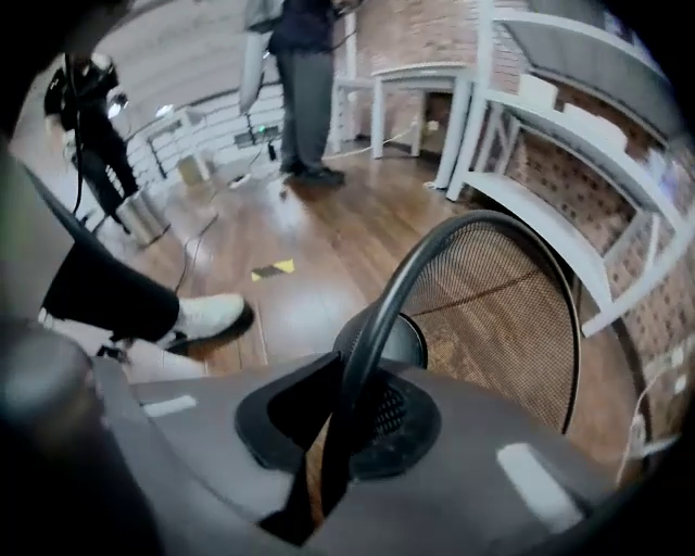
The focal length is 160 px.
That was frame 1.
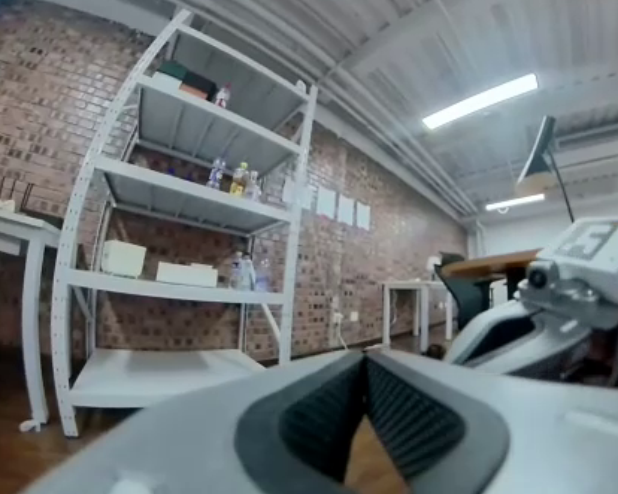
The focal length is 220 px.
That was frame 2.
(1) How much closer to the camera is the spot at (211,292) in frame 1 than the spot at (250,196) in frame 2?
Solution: 26.7 inches.
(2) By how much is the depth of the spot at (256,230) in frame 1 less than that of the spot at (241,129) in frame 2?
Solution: 18.6 inches.
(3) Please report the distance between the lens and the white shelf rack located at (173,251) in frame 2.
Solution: 51.9 inches.
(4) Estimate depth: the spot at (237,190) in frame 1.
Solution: 37.1 inches.
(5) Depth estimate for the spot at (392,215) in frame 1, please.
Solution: 25.8 inches.
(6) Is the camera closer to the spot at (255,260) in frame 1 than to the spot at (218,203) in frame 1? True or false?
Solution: True.
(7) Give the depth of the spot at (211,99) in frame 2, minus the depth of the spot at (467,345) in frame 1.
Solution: 27.1 inches.
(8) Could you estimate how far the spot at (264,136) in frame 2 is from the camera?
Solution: 42.3 inches.
